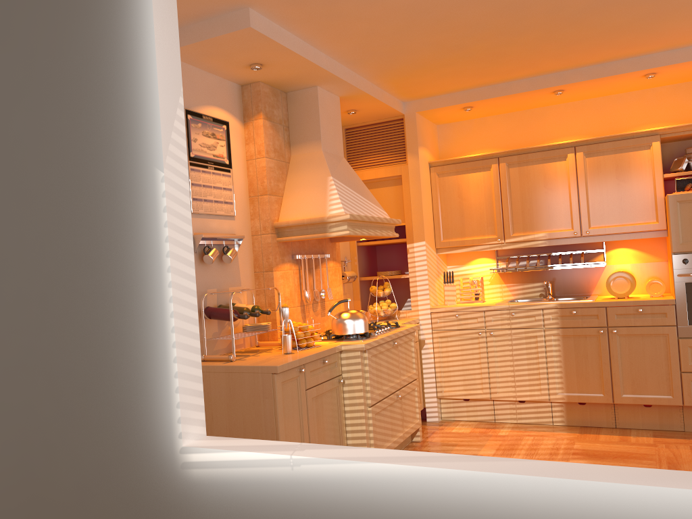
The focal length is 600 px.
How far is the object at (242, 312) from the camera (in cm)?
351.0
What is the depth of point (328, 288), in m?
4.473
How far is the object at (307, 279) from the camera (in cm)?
421.5
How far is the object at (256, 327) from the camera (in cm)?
366.3
